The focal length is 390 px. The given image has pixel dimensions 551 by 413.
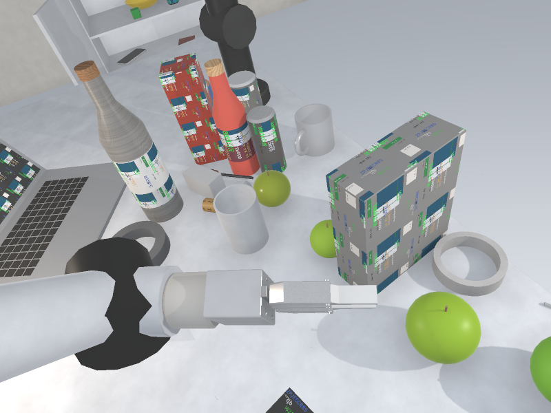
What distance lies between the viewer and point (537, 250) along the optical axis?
4.060 ft

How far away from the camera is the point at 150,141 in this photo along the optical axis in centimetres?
65.8

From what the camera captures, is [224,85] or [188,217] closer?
[224,85]

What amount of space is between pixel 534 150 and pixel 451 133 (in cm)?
136.4

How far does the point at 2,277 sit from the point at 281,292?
59.6 cm

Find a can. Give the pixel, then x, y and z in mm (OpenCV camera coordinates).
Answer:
[266,138], at (-16, -123, 707)

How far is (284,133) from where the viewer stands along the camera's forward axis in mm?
871

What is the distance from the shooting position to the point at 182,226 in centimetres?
72.6

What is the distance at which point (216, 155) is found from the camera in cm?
83.6

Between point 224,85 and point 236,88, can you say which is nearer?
point 224,85

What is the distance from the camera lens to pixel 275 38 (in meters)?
2.753

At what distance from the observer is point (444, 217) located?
55.2 cm

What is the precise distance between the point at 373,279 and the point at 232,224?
0.732 feet

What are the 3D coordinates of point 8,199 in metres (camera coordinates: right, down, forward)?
(-0.573, -0.016, 0.836)

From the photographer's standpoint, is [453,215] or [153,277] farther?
[453,215]

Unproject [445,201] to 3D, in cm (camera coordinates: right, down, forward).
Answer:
(22.9, -0.7, 52.5)

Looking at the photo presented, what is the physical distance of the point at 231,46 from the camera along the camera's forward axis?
837mm

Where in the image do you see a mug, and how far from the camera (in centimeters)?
[244,224], 59.9 centimeters

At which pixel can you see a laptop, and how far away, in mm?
[50,213], 810 mm

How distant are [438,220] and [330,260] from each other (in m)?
0.170
